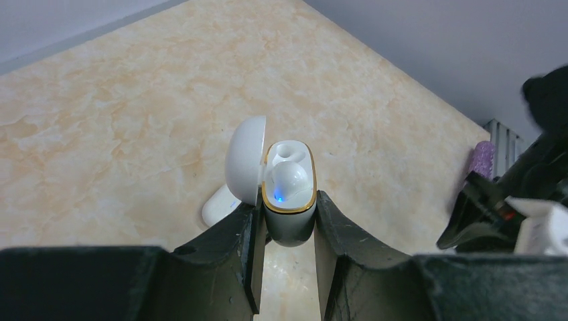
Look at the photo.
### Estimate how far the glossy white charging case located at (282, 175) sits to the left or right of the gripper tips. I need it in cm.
Left by 0.2 cm.

